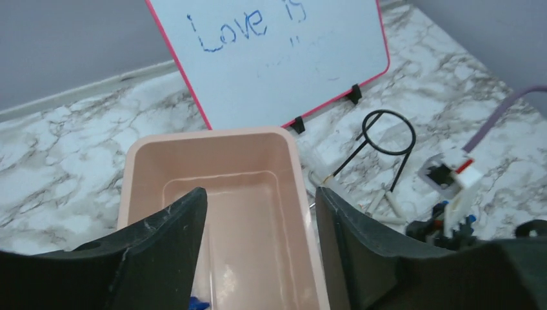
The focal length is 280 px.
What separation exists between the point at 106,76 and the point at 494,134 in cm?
83.5

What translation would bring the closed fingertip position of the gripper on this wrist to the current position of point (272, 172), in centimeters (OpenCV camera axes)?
(0.1, 0.5, 30.6)

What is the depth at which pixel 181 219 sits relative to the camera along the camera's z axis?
0.105 metres

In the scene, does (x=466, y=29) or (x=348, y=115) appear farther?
(x=466, y=29)

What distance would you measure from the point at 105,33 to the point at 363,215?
60.3cm

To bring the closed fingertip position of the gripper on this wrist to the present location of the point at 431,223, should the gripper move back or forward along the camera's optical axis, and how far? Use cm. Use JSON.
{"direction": "forward", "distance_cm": 11.7}

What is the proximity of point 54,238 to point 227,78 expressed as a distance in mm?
367

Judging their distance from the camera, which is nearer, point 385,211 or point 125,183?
point 125,183

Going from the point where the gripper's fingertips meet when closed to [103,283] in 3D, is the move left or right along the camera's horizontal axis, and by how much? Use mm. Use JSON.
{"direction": "left", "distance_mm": 29}

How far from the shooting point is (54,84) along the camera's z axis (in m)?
0.548

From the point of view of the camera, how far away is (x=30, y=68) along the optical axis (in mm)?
505

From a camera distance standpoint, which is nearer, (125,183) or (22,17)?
(125,183)

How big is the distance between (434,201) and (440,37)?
48.7cm

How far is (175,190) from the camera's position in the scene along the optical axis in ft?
1.470

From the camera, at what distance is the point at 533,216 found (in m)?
0.502

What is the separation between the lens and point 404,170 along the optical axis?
530 millimetres

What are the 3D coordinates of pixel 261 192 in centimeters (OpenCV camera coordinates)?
(-2.5, 5.8, 48.2)

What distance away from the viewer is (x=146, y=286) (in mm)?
76

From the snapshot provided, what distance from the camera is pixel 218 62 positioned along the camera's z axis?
452mm

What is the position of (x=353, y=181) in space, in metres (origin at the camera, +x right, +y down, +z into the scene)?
(0.141, 0.042, 0.511)

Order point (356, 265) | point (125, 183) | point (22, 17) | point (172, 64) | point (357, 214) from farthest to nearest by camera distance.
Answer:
point (172, 64)
point (22, 17)
point (125, 183)
point (357, 214)
point (356, 265)

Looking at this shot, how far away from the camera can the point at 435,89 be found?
0.641 m

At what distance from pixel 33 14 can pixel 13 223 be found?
333 millimetres

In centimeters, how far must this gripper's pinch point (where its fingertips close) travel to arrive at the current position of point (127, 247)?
8.4

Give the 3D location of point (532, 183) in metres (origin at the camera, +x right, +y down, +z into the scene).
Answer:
(0.498, 0.048, 0.536)

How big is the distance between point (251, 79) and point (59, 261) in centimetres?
46.3

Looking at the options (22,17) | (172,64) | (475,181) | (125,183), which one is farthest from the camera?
(172,64)
